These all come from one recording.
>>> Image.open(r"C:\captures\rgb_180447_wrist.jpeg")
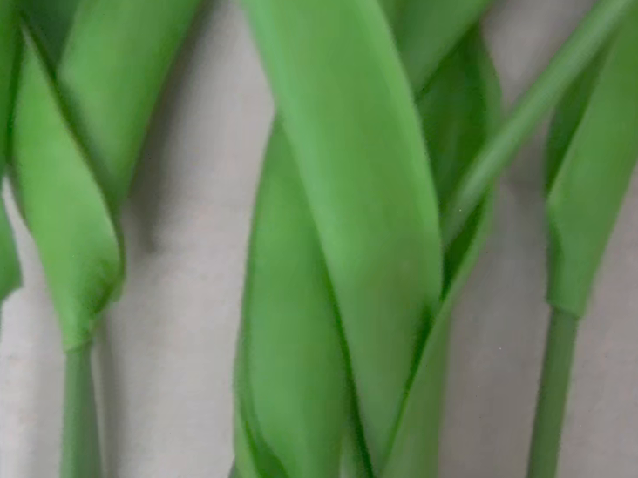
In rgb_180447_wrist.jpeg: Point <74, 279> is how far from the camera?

4.5 in.

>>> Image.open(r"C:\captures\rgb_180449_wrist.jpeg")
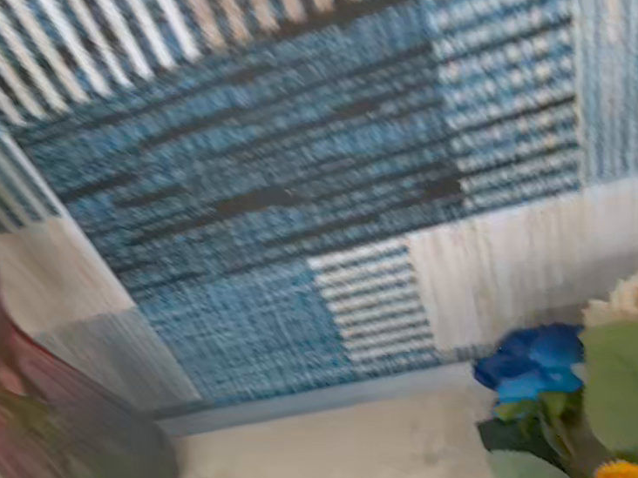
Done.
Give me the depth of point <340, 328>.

17.8 in.

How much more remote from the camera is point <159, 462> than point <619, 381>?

5.7 in.

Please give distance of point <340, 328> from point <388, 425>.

3.1 in.

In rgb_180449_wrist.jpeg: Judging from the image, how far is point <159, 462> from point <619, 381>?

12.3 in.

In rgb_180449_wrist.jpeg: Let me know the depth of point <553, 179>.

14.4 in.

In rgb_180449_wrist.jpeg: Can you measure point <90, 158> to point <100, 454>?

7.1 in.

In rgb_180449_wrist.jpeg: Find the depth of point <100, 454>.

14.9 in.

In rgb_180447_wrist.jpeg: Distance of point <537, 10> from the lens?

5.1 in.

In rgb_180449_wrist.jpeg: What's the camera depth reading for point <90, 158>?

14.8 in.

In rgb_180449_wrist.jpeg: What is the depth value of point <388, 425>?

16.3 in.

